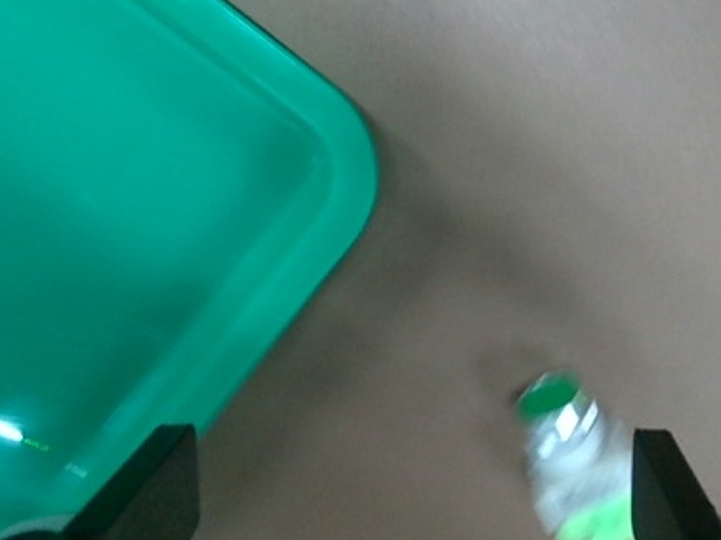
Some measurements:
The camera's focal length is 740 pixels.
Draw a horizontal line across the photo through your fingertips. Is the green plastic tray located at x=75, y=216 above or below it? Above.
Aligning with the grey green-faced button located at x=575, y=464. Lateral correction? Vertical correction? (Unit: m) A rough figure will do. 0.06 to the right, 0.08 down
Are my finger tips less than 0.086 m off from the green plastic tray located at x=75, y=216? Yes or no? No.
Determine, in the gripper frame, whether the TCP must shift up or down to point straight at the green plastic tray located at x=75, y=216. up
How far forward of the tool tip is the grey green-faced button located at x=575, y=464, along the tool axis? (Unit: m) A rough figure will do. 0.14
